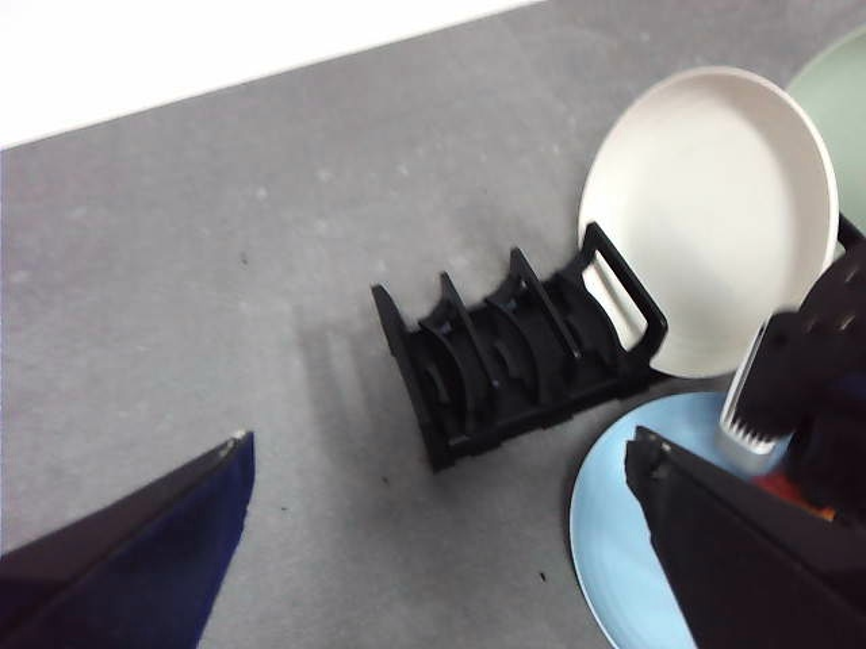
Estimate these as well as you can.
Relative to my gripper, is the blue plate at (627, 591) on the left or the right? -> right
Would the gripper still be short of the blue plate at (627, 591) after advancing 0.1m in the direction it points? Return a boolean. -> true
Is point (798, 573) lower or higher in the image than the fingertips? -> lower
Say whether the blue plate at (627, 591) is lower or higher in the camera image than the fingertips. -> lower
